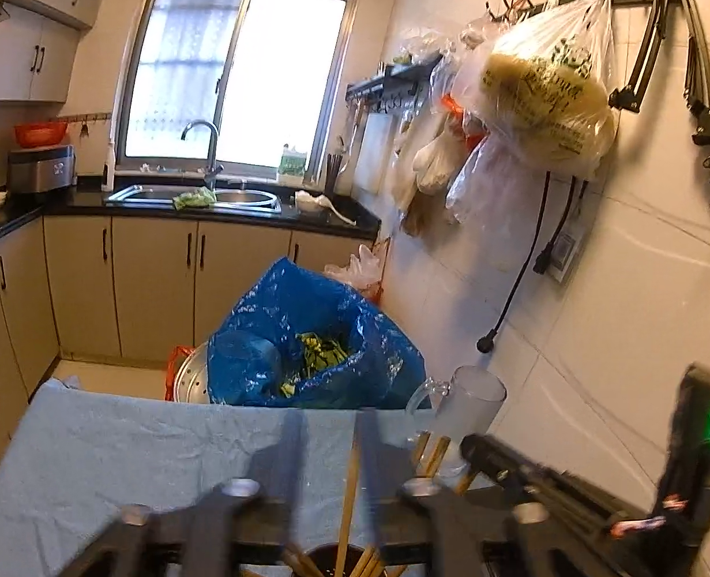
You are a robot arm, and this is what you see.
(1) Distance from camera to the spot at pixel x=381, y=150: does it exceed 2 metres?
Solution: no
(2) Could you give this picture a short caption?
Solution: Gripper over a cloth-covered table in a kitchen
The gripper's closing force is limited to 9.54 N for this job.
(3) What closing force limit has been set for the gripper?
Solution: 9.54 N
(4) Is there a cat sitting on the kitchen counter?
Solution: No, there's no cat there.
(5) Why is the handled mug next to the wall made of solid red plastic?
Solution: It isn't red; the mug by the wall is clear and see-through.
